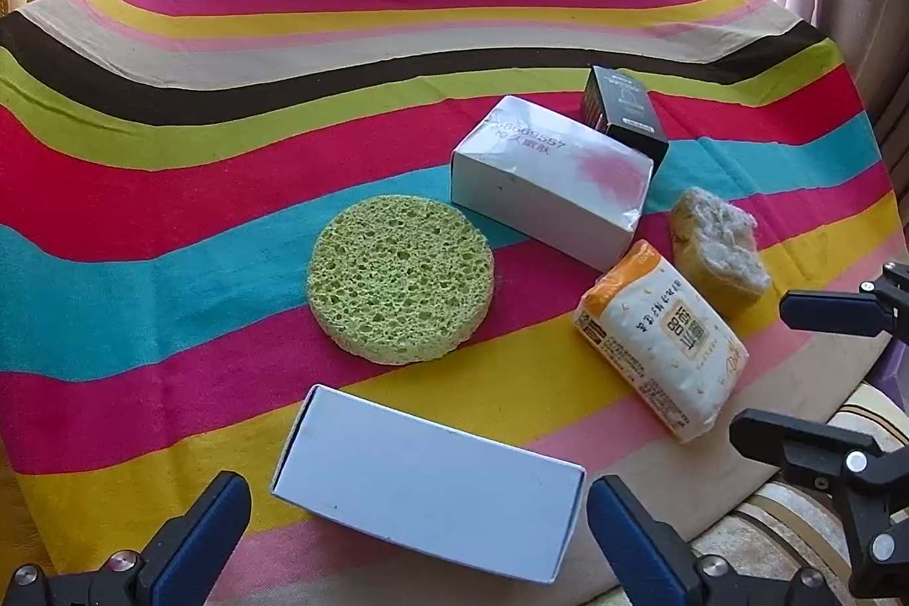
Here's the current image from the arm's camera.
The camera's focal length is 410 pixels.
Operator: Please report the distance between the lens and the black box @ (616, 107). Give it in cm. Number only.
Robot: 17.9
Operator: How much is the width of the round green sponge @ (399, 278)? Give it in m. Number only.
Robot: 0.075
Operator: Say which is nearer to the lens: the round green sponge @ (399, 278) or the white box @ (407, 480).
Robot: white box
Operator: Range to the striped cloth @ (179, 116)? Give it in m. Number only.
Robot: 0.214
